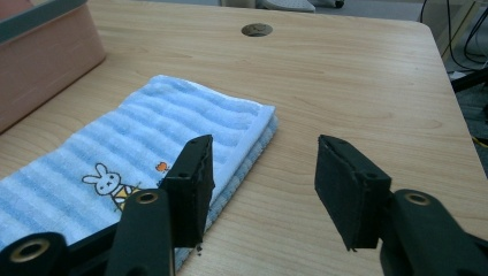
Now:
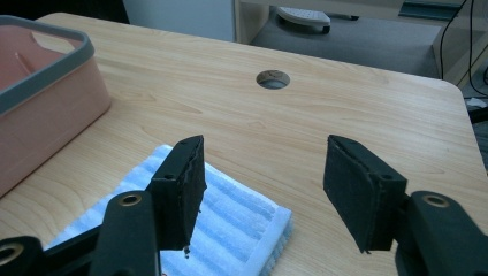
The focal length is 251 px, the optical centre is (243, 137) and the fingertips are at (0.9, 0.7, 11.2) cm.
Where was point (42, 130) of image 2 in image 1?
[43, 67]
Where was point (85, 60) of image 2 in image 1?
[80, 4]
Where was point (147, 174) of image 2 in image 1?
[144, 96]
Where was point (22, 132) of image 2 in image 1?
[25, 65]
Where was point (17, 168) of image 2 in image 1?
[23, 101]
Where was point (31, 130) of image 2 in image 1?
[34, 64]
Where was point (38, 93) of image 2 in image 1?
[38, 28]
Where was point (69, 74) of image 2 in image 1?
[66, 14]
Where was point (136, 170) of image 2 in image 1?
[132, 95]
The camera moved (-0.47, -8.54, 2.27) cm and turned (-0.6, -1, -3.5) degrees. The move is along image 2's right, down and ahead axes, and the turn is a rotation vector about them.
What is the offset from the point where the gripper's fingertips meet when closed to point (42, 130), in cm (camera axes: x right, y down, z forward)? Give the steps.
Match in image 1: (43, 67)
Lens distortion: small
With the camera's turn undone = (43, 67) rotated by (0.6, 1, 3.5) degrees = (54, 53)
Shift in y = 53 - 130 = -77 px
Pixels from centre = 53 - 137 = -84 px
Depth = (focal length * move down - pixels from centre * move ahead) / shift = (251 * (-8.54) - (-84) * 2.27) / (-77) = (-2143.54 - (-190.68)) / (-77) = -1952.86 / (-77) = 25.4 cm
Right of the camera ~ -20.6 cm
Down from the camera ~ -0.7 cm
From the fingertips = (right, down, depth) - fingertips = (-20.6, -0.7, 25.4) - (0.9, 0.7, 11.2) = (-21.5, -1.4, 14.2) cm
Between the fingers? no
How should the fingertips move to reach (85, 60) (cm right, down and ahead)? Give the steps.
Match in image 1: (80, 4)
Lens distortion: small
With the camera's turn undone = (80, 4) rotated by (0.6, 1, 3.5) degrees = (94, -7)
Shift in y = -7 - 60 = -67 px
Pixels from centre = -7 - 137 = -144 px
Depth = (focal length * move down - pixels from centre * move ahead) / shift = (251 * (-8.54) - (-144) * 2.27) / (-67) = (-2143.54 - (-326.88)) / (-67) = -1816.66 / (-67) = 27.1 cm
Right of the camera ~ -17.3 cm
Down from the camera ~ -8.4 cm
From the fingertips = (right, down, depth) - fingertips = (-17.3, -8.4, 27.1) - (0.9, 0.7, 11.2) = (-18.2, -9.1, 15.9) cm
Between the fingers? no
